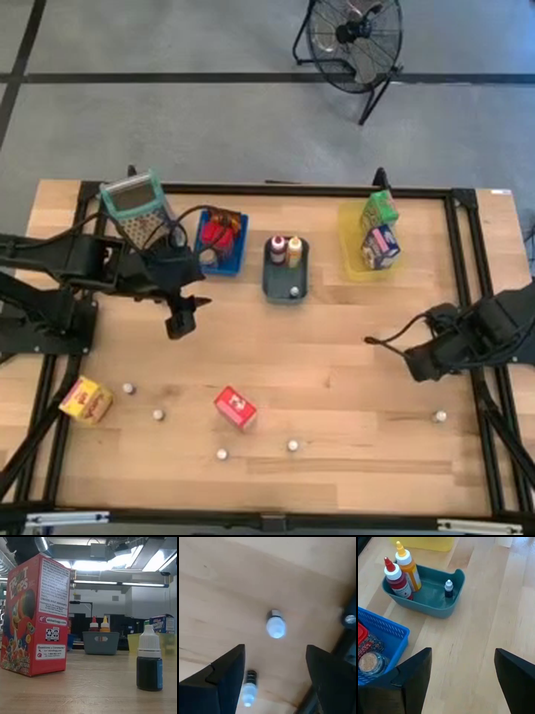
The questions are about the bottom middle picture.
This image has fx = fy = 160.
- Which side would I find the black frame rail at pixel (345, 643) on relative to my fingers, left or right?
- Right.
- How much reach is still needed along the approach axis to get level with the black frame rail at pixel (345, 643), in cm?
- Approx. 7.2 centimeters.
